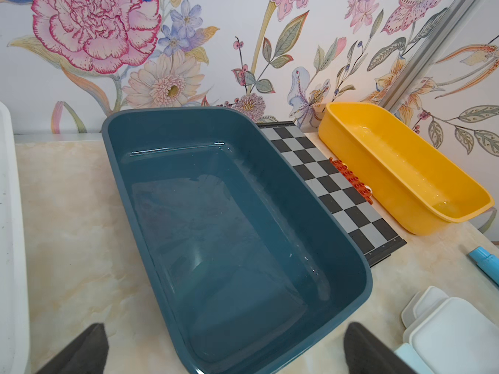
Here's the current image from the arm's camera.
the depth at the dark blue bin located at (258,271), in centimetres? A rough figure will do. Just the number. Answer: 33
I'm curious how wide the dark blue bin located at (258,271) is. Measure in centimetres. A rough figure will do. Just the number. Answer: 35
